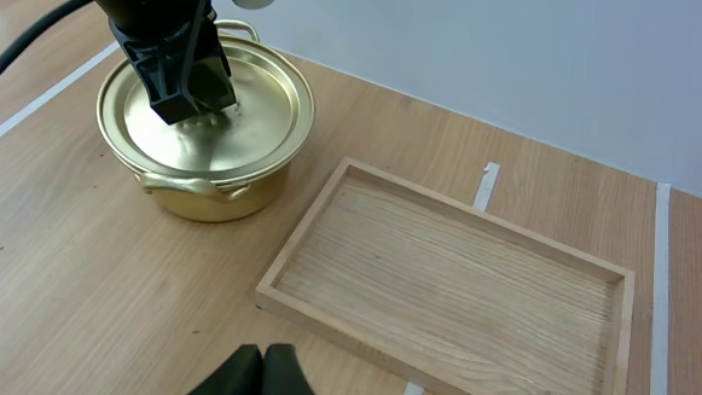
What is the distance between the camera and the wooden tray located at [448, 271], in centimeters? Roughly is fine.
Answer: 38
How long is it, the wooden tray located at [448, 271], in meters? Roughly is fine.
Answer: 0.26
